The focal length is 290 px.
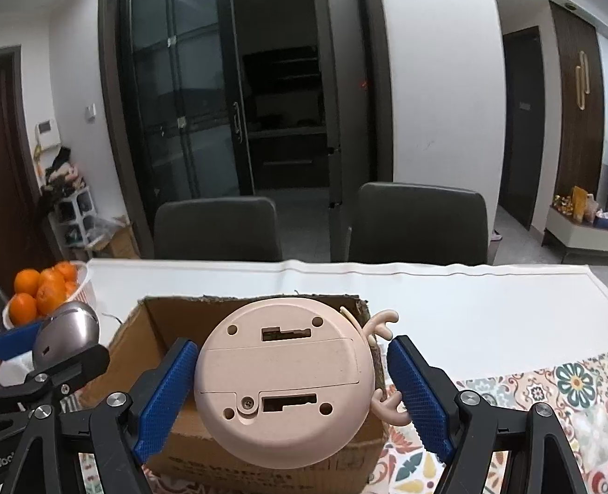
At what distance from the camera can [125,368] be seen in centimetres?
21.7

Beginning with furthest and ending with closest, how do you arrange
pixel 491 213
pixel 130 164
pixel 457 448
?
1. pixel 130 164
2. pixel 491 213
3. pixel 457 448

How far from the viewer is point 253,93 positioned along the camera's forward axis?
9.857ft

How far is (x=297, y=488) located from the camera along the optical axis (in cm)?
17.8

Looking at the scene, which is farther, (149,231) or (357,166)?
(149,231)

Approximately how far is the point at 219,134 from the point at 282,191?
2.03 metres

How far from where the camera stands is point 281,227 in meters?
2.51

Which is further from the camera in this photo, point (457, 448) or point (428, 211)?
point (428, 211)

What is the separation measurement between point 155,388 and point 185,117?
1620mm

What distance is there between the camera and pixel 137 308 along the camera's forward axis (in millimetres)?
256

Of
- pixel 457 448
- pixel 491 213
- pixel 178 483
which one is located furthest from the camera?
pixel 491 213

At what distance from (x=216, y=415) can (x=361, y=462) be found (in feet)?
0.38

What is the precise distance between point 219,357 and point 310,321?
0.04 meters

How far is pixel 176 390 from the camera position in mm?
85

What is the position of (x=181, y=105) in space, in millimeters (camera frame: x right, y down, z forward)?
(-659, -790, 1338)

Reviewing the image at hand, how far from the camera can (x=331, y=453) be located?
3.18 inches

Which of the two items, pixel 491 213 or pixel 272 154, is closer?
pixel 491 213

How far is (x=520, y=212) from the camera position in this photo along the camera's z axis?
2446mm

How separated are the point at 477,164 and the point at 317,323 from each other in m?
1.44

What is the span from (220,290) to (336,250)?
1339 millimetres

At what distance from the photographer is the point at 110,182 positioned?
1484 mm

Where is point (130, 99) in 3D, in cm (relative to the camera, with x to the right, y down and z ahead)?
(-101.3, -90.0, 131.9)

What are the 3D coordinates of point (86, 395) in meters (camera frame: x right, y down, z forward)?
(-0.172, 0.116, 0.155)
